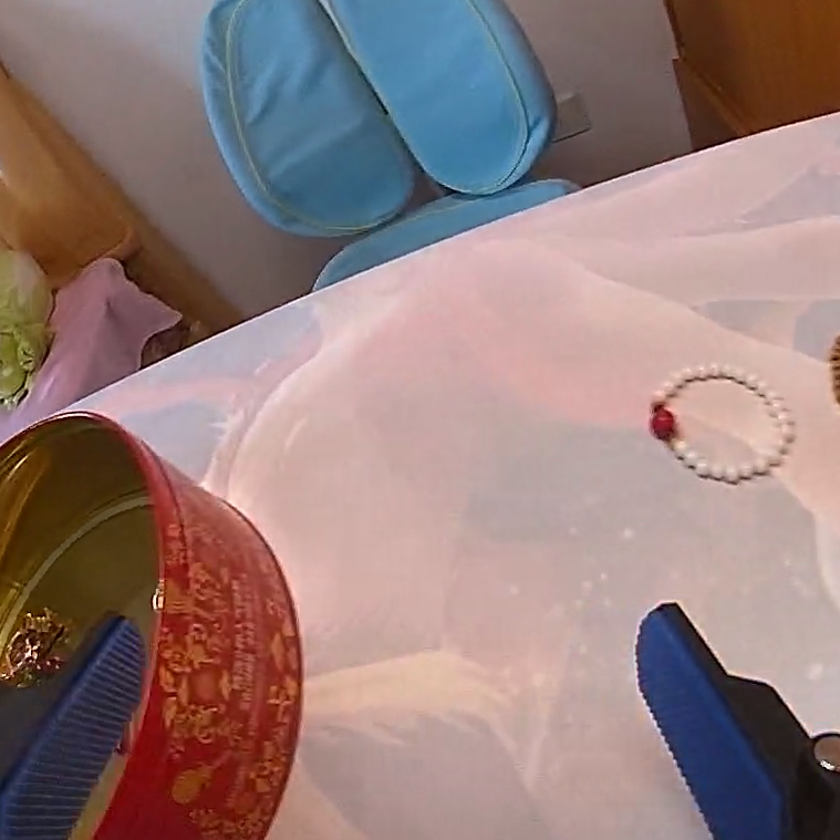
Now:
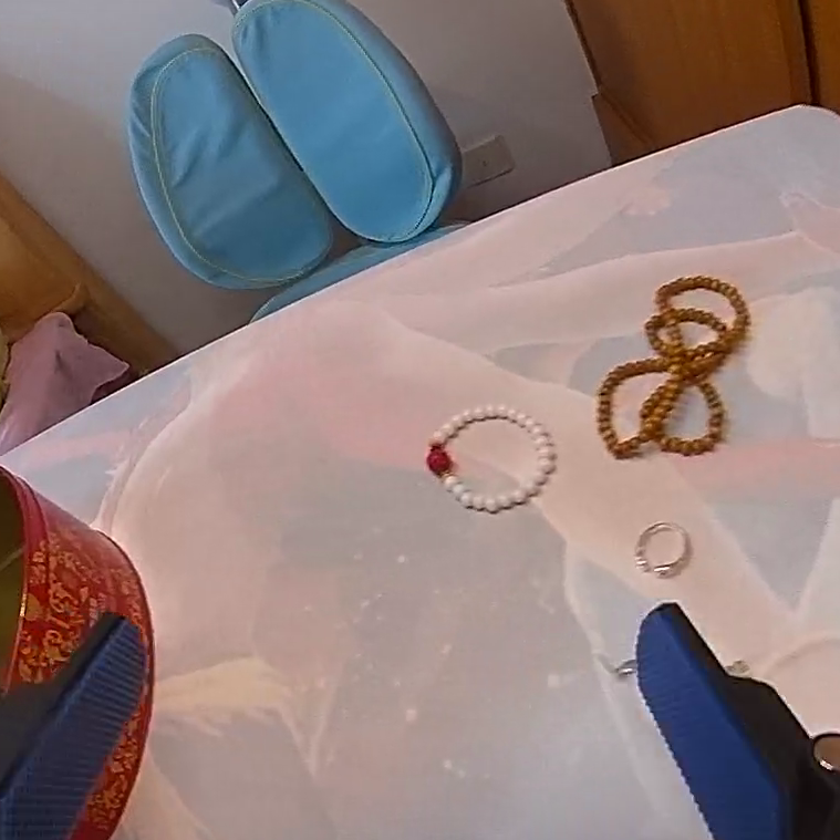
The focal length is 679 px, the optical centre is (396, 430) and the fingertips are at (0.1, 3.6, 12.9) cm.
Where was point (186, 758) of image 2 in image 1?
[354, 772]
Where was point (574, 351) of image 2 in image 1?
[793, 311]
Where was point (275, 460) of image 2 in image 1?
[448, 416]
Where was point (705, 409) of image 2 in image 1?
out of view
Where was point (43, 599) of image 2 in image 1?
[183, 584]
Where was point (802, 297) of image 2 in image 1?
out of view
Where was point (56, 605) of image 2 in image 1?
[198, 592]
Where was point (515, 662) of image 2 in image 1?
[771, 652]
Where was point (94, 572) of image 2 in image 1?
[231, 547]
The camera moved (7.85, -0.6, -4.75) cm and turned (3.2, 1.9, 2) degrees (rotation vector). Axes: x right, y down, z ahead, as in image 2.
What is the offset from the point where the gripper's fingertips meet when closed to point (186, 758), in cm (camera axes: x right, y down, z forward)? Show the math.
Same point in image 1: (354, 772)
Lens distortion: too large to triangulate
Estimated depth ≈ 27.9 cm
Right of the camera ≈ -9.8 cm
Down from the camera ≈ 15.3 cm
Offset = (right, down, depth) − fingertips = (-9.8, 15.3, 27.9) − (0.1, 3.6, 12.9) = (-9.9, 11.7, 15.0) cm
If I closed now, would that point be between the fingertips? no
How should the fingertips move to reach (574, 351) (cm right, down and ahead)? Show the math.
Same point in image 1: (793, 311)
Lens distortion: too large to triangulate
Estimated depth ≈ 31.2 cm
Right of the camera ≈ 8.4 cm
Down from the camera ≈ -3.7 cm
Offset = (right, down, depth) − fingertips = (8.4, -3.7, 31.2) − (0.1, 3.6, 12.9) = (8.3, -7.3, 18.3) cm
If I closed now, would that point be between the fingertips? no
